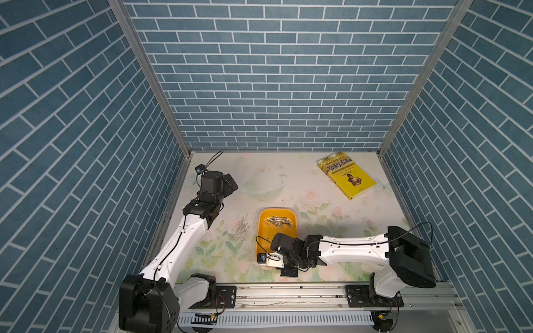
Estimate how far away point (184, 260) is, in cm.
48.2
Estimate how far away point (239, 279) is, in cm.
79.7
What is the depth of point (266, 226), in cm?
93.0
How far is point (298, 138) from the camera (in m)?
1.193
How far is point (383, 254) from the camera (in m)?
0.453
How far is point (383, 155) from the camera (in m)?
1.273
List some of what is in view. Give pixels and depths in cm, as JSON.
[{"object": "yellow paperback book", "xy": [354, 182], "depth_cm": 105.4}]
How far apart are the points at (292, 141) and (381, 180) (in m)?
0.536
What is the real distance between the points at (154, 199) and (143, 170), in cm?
15.5
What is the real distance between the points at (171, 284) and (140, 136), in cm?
65.6
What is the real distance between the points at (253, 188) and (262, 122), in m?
0.363
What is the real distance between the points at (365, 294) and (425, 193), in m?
0.513
